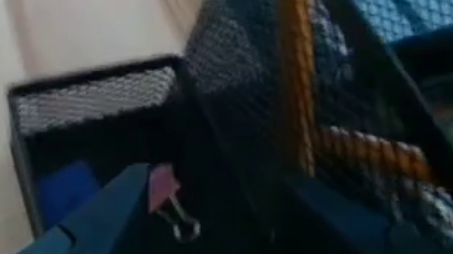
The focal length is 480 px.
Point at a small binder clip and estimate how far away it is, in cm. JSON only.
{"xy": [164, 183], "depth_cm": 15.9}
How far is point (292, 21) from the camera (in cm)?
10.9
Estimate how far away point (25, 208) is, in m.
0.151
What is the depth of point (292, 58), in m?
0.111
